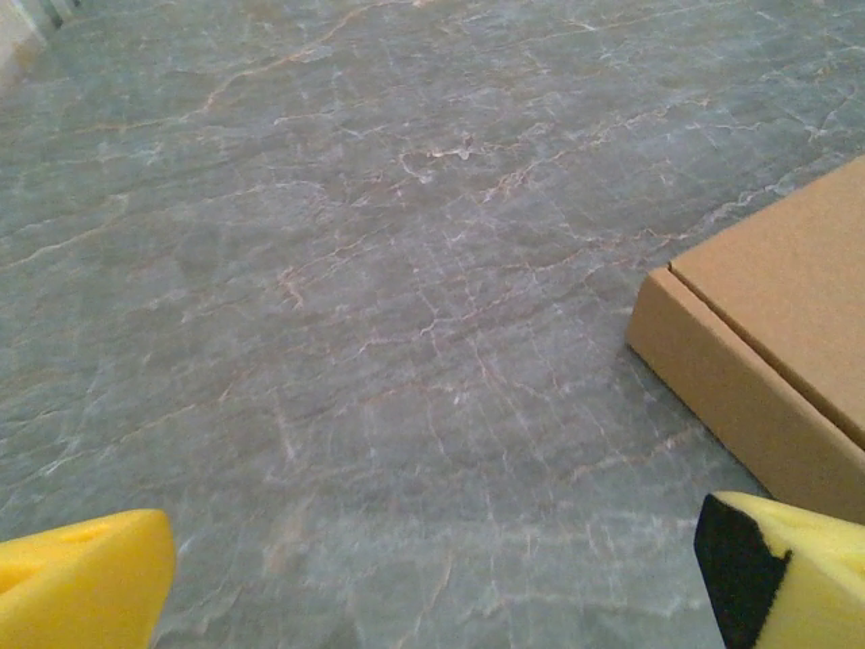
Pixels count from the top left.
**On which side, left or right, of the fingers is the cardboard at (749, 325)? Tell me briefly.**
Going by the photo, right.

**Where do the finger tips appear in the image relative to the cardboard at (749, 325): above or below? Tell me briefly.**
The finger tips appear below the cardboard at (749, 325) in the image.

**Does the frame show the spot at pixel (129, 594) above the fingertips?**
No.

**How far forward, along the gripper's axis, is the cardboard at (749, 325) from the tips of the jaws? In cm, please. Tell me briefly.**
6.4 cm forward.

